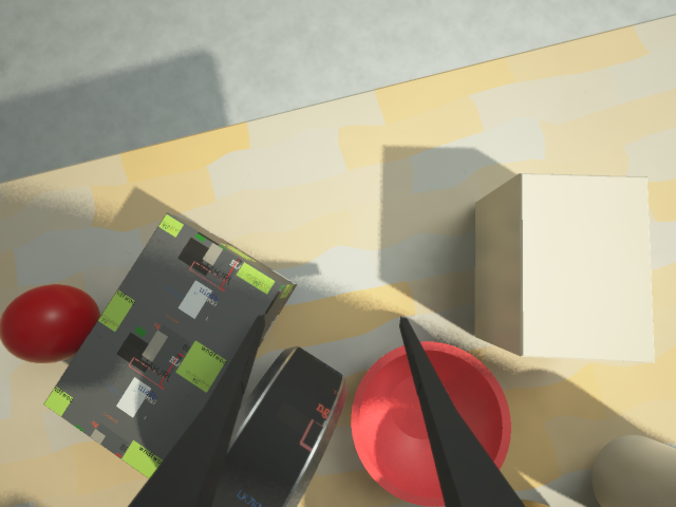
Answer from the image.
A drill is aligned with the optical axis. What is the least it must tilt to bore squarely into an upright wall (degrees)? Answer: 84
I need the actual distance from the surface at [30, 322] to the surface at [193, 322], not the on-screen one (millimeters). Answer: 82
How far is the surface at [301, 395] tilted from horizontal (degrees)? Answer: 53
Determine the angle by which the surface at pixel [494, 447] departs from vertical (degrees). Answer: 20
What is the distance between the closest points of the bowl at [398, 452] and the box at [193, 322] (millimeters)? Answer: 58
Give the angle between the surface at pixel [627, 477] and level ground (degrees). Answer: 85
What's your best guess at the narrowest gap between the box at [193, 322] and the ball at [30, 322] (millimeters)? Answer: 10
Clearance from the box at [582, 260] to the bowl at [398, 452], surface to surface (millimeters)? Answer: 10
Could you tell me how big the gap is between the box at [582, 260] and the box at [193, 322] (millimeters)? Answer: 105
